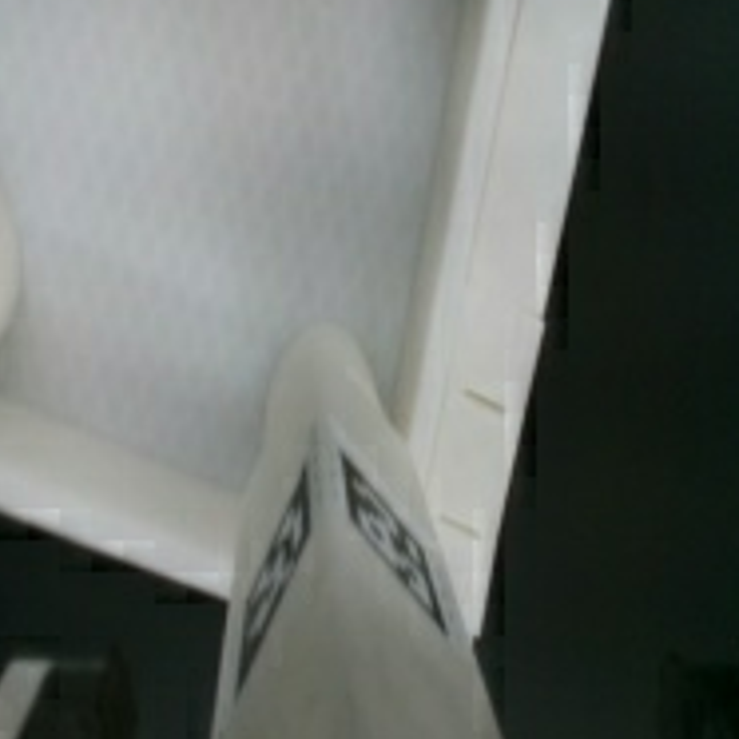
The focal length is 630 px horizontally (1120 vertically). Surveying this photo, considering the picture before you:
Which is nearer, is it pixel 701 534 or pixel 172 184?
pixel 172 184

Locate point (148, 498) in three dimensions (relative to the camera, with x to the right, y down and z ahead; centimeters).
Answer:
(-5.8, 1.9, 16.5)

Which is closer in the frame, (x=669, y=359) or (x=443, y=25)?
(x=443, y=25)

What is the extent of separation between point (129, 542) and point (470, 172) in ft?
0.325

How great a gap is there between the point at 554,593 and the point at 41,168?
168 millimetres

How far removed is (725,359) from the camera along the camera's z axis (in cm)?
20.1

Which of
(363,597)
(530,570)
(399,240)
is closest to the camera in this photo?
(363,597)

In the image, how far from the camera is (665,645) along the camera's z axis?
0.701 feet

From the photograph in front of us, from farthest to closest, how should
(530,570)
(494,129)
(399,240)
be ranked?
(530,570) → (399,240) → (494,129)

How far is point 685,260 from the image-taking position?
0.640 feet

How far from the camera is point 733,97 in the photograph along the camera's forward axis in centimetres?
19.0

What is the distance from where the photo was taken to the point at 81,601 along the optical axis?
7.40 inches

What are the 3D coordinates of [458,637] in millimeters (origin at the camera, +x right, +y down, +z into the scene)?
(14, 24, 102)

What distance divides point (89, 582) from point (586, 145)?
0.165 m

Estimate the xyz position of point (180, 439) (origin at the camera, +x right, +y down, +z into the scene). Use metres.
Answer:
(-0.055, 0.011, 0.181)

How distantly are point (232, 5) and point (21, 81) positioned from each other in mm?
56

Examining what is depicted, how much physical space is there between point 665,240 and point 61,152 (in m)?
0.174

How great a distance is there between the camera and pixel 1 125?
0.164 meters

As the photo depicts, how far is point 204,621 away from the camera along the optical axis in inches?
7.63

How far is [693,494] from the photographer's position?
20.7 centimetres

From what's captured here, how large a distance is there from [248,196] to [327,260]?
0.96 inches

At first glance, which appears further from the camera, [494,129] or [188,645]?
[188,645]

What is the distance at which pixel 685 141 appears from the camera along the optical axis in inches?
7.46
